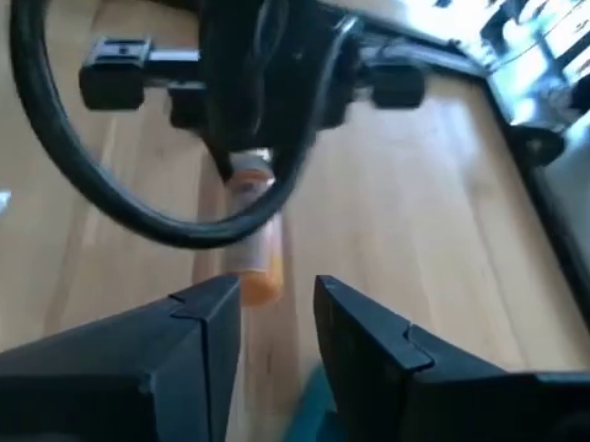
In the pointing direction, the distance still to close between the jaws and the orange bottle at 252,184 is 15 centimeters.
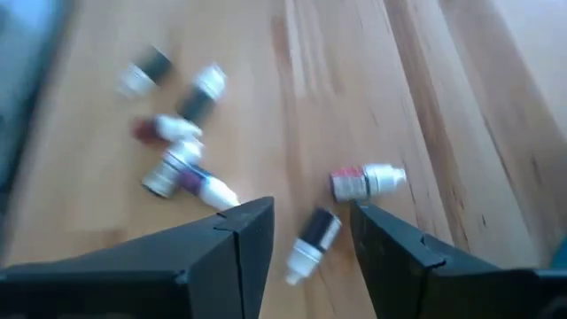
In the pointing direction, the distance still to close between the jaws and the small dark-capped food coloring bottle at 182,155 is 10 centimeters.
